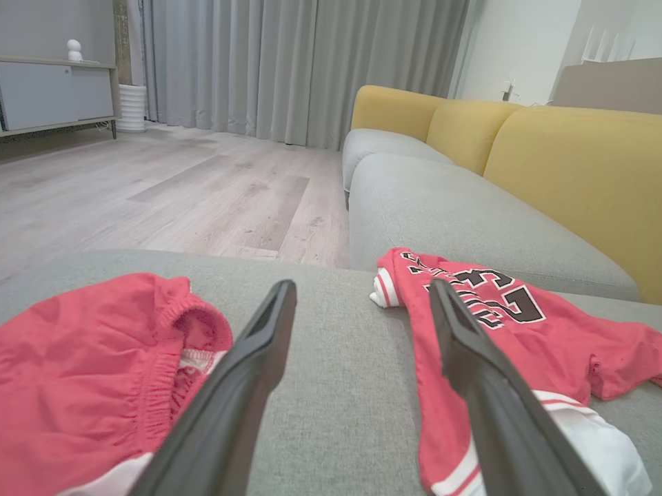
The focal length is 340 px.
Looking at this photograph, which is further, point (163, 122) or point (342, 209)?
point (163, 122)

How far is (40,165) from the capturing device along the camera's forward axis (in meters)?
1.800

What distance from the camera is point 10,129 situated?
1701mm

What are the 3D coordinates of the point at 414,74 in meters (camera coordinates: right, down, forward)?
(0.807, -1.679, 3.263)

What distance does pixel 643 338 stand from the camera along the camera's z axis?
280 mm

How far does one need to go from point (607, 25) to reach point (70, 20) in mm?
3241

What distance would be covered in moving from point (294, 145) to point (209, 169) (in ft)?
4.724

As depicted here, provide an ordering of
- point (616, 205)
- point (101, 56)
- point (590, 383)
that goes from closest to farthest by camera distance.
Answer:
point (590, 383) < point (616, 205) < point (101, 56)

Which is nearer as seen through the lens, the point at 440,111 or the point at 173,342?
the point at 173,342

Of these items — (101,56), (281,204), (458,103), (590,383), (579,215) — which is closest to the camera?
(590,383)

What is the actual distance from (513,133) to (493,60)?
1373 millimetres

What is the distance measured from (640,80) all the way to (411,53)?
2465 mm

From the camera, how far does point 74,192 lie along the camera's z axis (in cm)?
153.6

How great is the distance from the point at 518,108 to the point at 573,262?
3.742 feet

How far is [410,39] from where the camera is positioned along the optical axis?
315.1 cm

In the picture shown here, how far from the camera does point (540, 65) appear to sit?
171.3cm

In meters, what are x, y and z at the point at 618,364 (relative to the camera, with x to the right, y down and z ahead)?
(0.247, 0.100, 0.260)

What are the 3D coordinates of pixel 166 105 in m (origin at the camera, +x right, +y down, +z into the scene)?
(-1.591, -1.384, 3.452)

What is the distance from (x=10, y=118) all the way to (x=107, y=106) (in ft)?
2.628

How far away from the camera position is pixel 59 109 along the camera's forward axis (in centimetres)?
199.5

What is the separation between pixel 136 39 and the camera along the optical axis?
3.175 metres

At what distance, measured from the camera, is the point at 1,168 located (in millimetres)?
1685

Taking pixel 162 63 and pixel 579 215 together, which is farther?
pixel 162 63
